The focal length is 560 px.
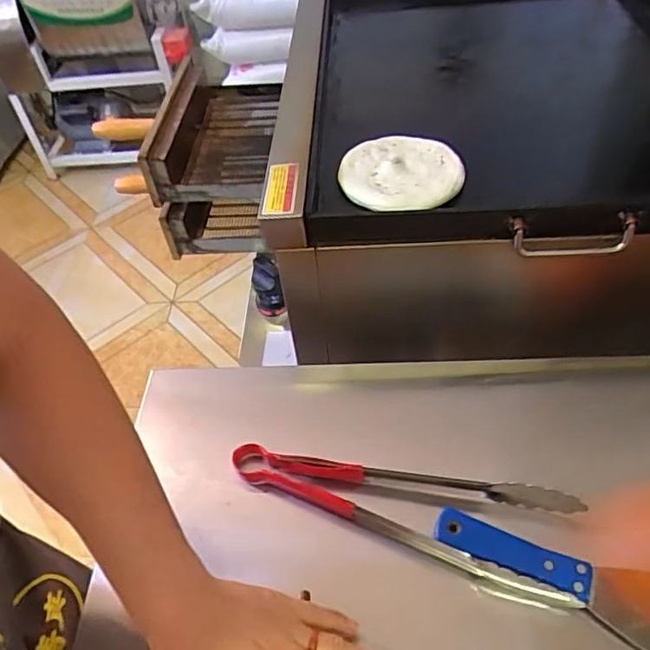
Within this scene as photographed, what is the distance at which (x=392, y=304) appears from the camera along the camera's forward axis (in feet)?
1.932

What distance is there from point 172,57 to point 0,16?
52.5 cm

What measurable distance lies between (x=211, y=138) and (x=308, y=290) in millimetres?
377

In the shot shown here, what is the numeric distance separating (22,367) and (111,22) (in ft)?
5.514

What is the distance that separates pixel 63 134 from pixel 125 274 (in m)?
0.745

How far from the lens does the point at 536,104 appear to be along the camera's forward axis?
0.927 m

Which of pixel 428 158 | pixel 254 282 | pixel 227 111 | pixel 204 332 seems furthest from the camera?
pixel 204 332

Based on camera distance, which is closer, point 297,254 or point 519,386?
point 297,254

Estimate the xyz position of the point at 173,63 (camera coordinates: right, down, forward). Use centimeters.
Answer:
(-49.5, -85.6, 184.0)

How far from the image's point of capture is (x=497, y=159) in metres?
1.028

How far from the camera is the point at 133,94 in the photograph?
197.5cm

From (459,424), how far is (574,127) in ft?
2.216

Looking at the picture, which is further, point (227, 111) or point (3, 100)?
point (3, 100)

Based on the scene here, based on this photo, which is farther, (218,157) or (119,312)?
(119,312)

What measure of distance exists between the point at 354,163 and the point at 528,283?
22.6 centimetres

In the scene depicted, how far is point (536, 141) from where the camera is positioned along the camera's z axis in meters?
1.026

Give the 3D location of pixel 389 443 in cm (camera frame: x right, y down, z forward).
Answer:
(7.6, 13.9, 66.2)

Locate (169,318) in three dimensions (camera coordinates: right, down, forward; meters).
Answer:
(-0.455, -0.019, 1.642)

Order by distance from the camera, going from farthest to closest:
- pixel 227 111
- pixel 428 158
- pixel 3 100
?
pixel 3 100
pixel 227 111
pixel 428 158

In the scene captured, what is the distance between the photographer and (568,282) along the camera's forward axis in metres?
0.546

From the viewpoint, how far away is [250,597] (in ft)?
1.287

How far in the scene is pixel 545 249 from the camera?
0.530 metres

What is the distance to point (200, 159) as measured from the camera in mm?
801
